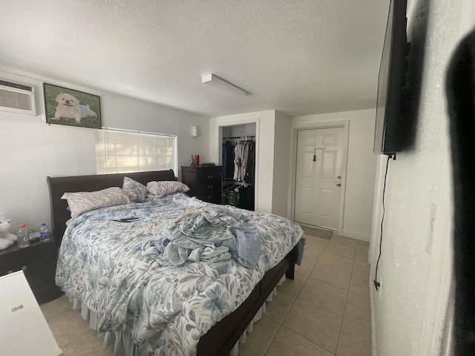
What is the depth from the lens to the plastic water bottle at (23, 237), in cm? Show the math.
Edges: (21, 223), (23, 247)
Physical span parallel to the image plane: about 22.0 cm
Span in the image = sqrt((23 - 21)^2 + (247 - 223)^2) = 24 px
Focal length: about 200 px
Distance from the camera = focal length * physical span / span in the image = 200 * 22.0 / 24 = 183.3 cm
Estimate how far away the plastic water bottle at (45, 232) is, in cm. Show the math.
Edges: (45, 222), (45, 241)
Physical span parallel to the image plane: about 18.5 cm
Span in the image = 241 - 222 = 19 px
Distance from the camera = focal length * physical span / span in the image = 200 * 18.5 / 19 = 194.7 cm
